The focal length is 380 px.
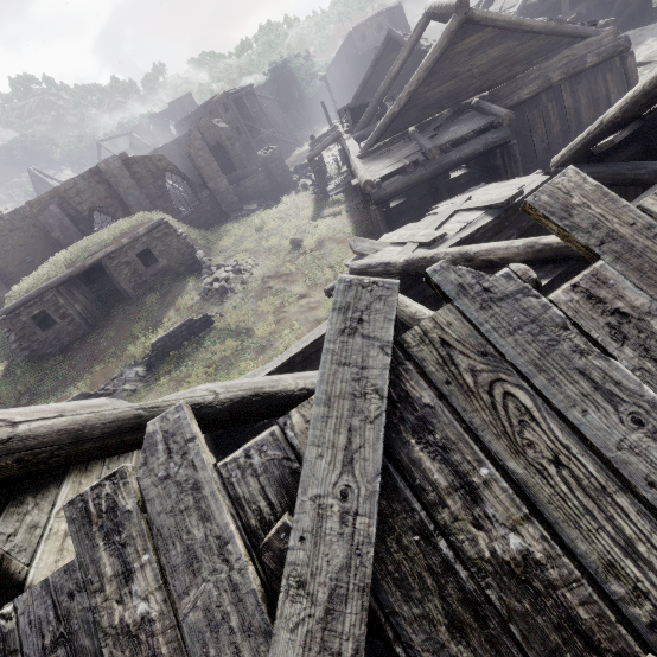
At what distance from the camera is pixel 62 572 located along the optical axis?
1917 mm

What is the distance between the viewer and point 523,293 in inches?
81.5

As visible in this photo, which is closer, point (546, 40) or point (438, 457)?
point (438, 457)

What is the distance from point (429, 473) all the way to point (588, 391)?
0.85m

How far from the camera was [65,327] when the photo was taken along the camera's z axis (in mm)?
18100

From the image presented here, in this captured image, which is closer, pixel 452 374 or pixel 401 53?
pixel 452 374

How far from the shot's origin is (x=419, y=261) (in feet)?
23.1

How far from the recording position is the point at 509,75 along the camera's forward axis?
12823mm

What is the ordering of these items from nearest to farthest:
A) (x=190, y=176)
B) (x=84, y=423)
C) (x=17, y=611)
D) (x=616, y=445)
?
1. (x=616, y=445)
2. (x=17, y=611)
3. (x=84, y=423)
4. (x=190, y=176)

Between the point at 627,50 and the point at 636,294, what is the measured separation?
1594 cm

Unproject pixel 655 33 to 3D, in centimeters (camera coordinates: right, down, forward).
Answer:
(1683, -1519, 1975)

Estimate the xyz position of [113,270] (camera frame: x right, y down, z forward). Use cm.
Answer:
(-1044, -280, 1832)

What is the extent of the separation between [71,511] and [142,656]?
0.79 metres

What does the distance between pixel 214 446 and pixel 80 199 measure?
2358 cm

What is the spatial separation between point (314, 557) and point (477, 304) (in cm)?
151

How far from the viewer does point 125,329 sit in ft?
58.1

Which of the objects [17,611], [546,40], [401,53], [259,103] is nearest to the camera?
[17,611]

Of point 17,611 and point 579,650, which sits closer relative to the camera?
point 579,650

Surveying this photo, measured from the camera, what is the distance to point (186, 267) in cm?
1967

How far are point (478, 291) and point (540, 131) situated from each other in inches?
585

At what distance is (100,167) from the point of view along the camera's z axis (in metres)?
23.4

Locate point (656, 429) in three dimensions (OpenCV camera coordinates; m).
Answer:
(1.45, 0.45, 1.70)

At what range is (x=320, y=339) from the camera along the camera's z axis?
24.4ft
